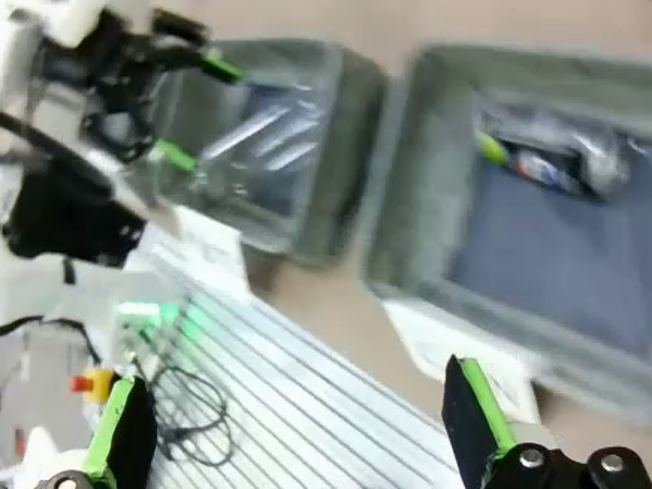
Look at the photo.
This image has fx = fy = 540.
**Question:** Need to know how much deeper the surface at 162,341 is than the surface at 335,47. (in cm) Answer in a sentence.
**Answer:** Behind the surface at 335,47, at a greater camera distance, sits the surface at 162,341, by 47.3 centimeters.

